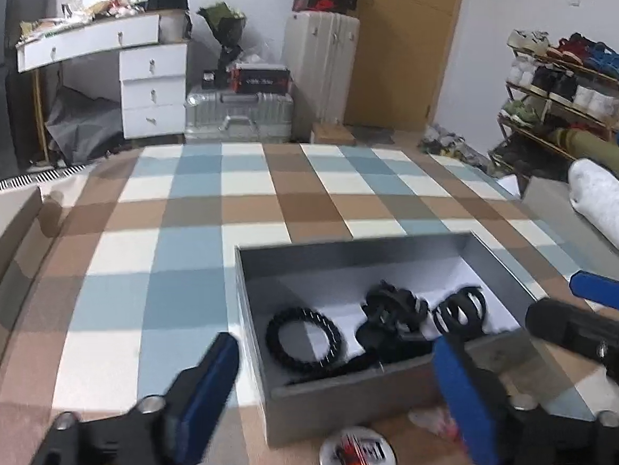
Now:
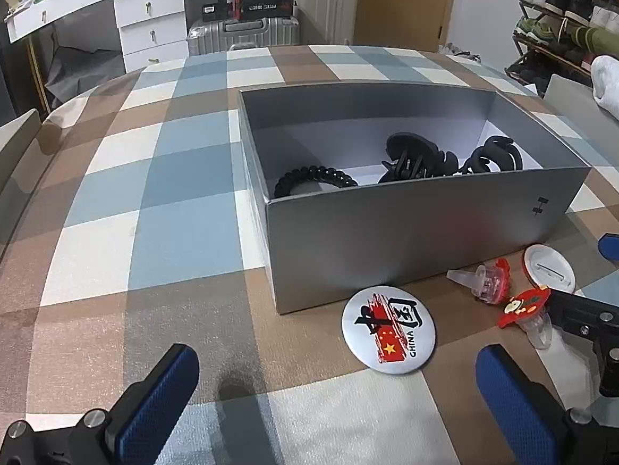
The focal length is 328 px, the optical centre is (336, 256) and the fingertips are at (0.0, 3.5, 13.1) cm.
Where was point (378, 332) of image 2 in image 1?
out of view
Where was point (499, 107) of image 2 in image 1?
[472, 247]
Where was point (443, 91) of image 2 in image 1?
[421, 239]
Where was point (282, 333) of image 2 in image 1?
[271, 464]
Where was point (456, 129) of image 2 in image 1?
[430, 270]
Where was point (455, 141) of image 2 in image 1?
[429, 281]
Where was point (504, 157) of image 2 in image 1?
[471, 305]
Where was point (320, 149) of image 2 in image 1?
[306, 291]
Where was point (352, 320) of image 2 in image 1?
[328, 457]
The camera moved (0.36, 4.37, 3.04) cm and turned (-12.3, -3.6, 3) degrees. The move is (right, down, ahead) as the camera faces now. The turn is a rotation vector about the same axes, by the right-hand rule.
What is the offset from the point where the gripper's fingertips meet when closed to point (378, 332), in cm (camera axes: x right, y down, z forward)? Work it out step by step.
Same point in image 1: out of view, so can't triangulate
Estimated depth ≈ 13.2 cm
Right of the camera = (x - centre x) * depth / focal length = (378 - 336) * 13.2 / 328 = 1.7 cm
Down from the camera = (y - centre y) * depth / focal length = (332 - 256) * 13.2 / 328 = 3.1 cm
Offset = (right, down, depth) - fingertips = (1.7, 3.1, 13.2) - (0.0, 3.5, 13.1) = (1.7, -0.4, 0.1) cm
If I closed now, would that point be between the fingertips? yes
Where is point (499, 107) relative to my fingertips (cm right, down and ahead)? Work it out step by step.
Same point in image 1: (472, 247)
Lens distortion: too large to triangulate
Estimated depth ≈ 19.9 cm
Right of the camera ≈ 11.8 cm
Down from the camera ≈ -10.7 cm
Offset = (right, down, depth) - fingertips = (11.8, -10.7, 19.9) - (0.0, 3.5, 13.1) = (11.8, -14.2, 6.8) cm
If I closed now, would that point be between the fingertips? no
